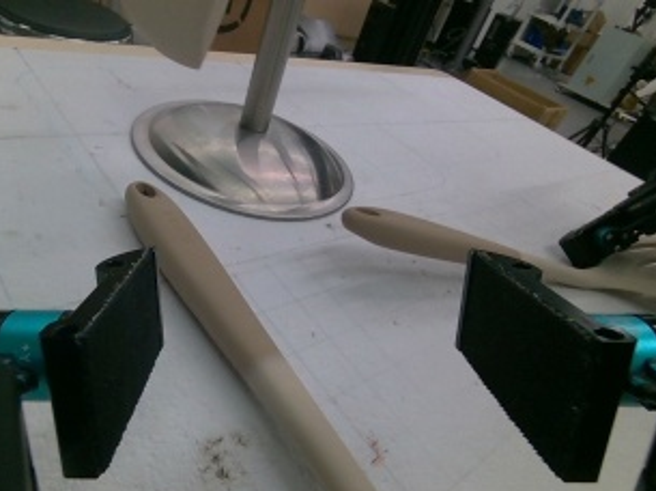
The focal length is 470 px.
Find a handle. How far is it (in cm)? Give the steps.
Position in the image: (192, 270)
Edges: (235, 367), (271, 341)
Apparent size = sqrt((271 - 235)^2 + (367 - 341)^2) = 44 px
True size: about 1.6 cm
Depth = focal length * true size / apparent size = 470 * 1.6 / 44 = 17.1 cm
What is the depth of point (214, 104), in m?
0.34
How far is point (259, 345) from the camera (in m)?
0.17
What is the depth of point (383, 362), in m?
0.20
